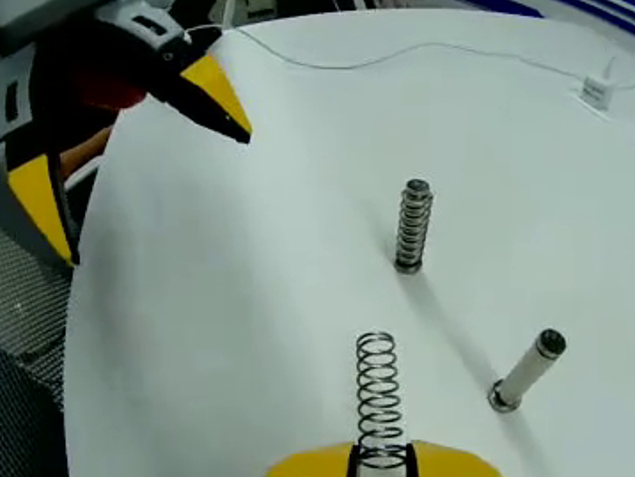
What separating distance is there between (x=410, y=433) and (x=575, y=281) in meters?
0.143

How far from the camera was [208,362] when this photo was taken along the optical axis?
18.1 centimetres

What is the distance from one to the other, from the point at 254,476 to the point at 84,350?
0.131m

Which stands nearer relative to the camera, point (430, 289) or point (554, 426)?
point (554, 426)

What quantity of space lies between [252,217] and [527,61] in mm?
502

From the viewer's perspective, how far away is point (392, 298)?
197 millimetres

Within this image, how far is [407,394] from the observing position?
6.28 inches

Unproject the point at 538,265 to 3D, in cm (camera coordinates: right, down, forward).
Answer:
(13.6, 1.5, 20.4)

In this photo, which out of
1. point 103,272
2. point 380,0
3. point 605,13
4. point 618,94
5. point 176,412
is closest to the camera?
point 176,412

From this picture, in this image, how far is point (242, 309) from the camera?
202 millimetres

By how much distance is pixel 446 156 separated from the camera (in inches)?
11.29

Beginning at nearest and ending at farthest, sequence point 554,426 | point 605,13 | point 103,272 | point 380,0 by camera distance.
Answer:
point 554,426
point 103,272
point 605,13
point 380,0

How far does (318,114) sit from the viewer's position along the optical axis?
34.9cm

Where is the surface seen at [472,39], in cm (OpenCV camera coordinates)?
(24.8, -34.9, 53.8)

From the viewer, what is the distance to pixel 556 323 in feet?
0.571

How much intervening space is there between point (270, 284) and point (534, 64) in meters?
0.530

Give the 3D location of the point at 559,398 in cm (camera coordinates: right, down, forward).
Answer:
(11.7, 7.9, 14.4)

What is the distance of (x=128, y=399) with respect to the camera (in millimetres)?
168

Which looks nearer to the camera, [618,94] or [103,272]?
[103,272]

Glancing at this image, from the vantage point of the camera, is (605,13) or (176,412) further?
(605,13)

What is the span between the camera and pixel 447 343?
0.575 feet

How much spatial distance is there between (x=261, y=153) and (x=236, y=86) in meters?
0.171

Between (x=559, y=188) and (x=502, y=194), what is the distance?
57 millimetres
